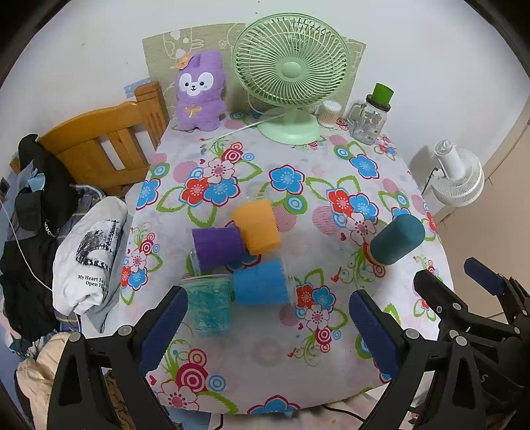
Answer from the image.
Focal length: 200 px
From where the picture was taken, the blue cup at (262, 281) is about 0.258 m away.
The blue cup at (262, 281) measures 0.069 m across.
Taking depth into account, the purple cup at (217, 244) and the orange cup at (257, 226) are 0.064 m apart.
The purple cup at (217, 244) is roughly 0.070 m across.
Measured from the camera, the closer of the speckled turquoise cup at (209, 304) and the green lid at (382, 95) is the speckled turquoise cup.
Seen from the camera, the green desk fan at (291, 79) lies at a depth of 0.287 m.
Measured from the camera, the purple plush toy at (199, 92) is 0.389 m away.
